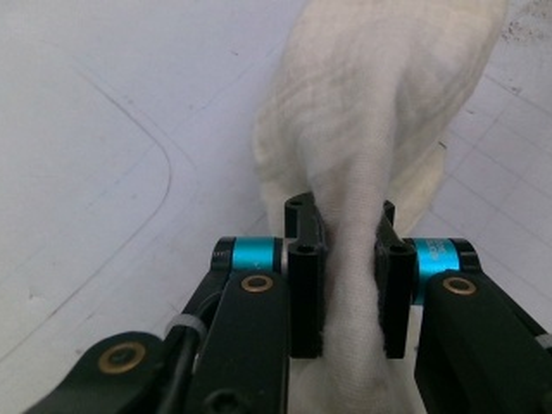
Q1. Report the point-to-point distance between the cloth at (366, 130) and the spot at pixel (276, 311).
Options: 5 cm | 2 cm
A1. 5 cm

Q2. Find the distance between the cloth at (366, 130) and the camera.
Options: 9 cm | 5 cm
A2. 9 cm

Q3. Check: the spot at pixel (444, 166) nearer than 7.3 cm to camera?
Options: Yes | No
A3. No

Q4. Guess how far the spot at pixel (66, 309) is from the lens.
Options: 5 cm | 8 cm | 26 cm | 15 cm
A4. 15 cm

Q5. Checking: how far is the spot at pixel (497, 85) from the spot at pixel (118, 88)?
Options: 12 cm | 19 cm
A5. 19 cm

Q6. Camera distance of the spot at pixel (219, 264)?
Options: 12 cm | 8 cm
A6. 8 cm

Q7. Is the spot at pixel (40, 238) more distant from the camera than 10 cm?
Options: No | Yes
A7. Yes

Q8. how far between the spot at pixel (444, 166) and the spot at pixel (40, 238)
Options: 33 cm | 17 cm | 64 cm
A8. 17 cm

